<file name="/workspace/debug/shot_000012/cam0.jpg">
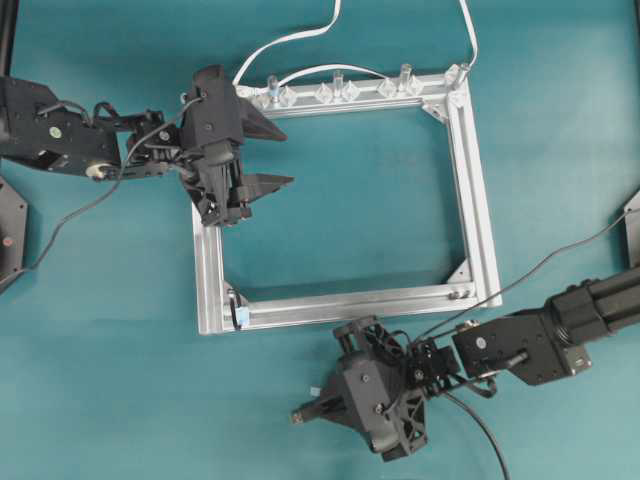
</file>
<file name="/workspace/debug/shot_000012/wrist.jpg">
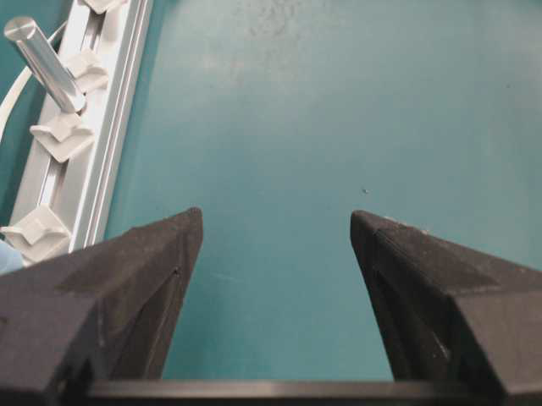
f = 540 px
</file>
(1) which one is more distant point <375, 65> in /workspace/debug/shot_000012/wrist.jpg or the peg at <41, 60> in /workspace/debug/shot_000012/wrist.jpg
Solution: Point <375, 65> in /workspace/debug/shot_000012/wrist.jpg.
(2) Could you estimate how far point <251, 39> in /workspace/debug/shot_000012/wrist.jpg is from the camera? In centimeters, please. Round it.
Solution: 29 cm.
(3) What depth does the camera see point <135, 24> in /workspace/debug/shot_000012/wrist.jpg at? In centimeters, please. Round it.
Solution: 27 cm.
